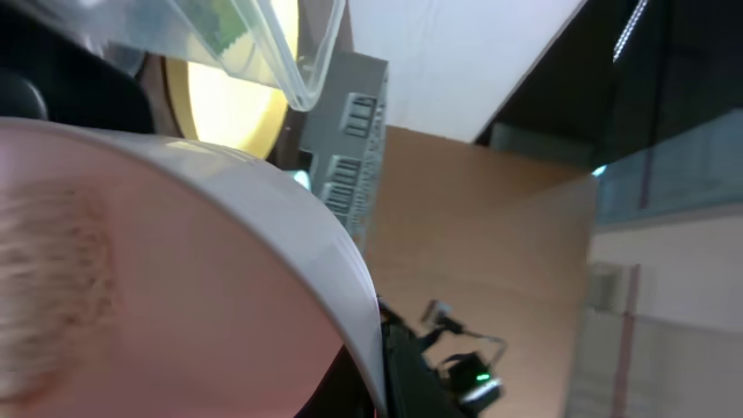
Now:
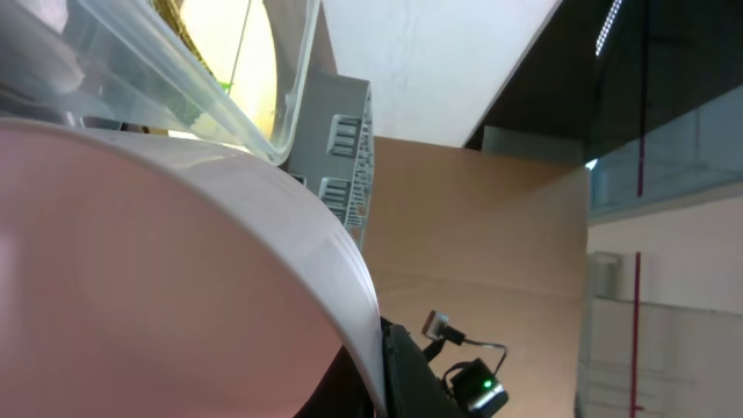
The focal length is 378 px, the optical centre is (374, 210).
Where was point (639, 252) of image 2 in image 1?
[638, 265]
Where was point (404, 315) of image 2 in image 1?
[403, 304]
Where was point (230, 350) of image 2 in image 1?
[247, 293]
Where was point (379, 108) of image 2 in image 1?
[393, 93]
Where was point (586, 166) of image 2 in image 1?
[594, 173]
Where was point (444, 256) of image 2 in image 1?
[444, 251]
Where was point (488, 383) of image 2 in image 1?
[482, 377]
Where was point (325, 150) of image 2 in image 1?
[338, 127]
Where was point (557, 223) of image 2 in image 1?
[561, 227]
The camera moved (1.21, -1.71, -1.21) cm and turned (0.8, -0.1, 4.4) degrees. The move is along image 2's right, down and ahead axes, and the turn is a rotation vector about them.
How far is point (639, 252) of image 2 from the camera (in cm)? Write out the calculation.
Match in image 1: (638, 265)
Lens distortion: small
Corrected for the turn = (638, 265) rotated by (-0.8, 0.1, -4.4) degrees = (643, 250)
Shift in x = 643 - 639 = 4 px, too small to triangulate
Depth by eye: about 227.7 cm
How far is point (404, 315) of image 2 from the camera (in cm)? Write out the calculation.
Match in image 1: (403, 304)
Lens distortion: small
Corrected for the turn = (403, 304) rotated by (-0.8, 0.1, -4.4) degrees = (411, 307)
Shift in y = 307 - 315 = -8 px, too small to triangulate
Depth by eye: about 111.6 cm
